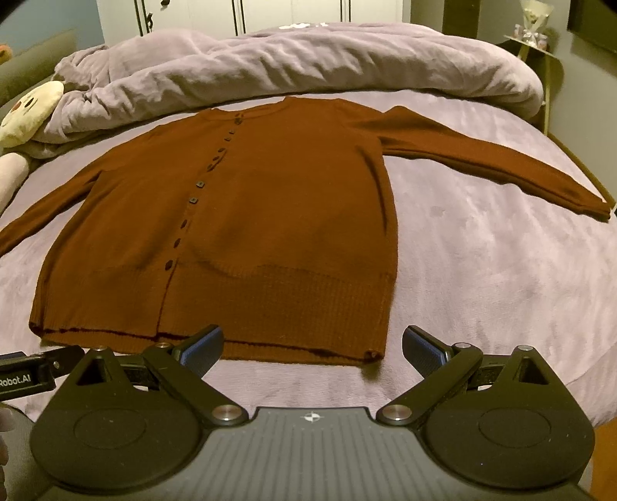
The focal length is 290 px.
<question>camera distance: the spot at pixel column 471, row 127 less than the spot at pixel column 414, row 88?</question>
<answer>yes</answer>
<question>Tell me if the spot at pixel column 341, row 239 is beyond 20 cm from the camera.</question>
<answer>yes</answer>
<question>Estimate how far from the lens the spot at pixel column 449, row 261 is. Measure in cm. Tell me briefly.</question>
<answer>About 24.9 cm from the camera.</answer>
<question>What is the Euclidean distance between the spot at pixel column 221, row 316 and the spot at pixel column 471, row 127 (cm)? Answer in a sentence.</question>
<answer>It's about 53.0 cm.</answer>
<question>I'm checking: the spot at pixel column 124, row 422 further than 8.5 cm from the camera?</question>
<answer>no</answer>
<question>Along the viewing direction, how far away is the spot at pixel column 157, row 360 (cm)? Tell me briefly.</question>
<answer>7.6 cm, roughly.</answer>
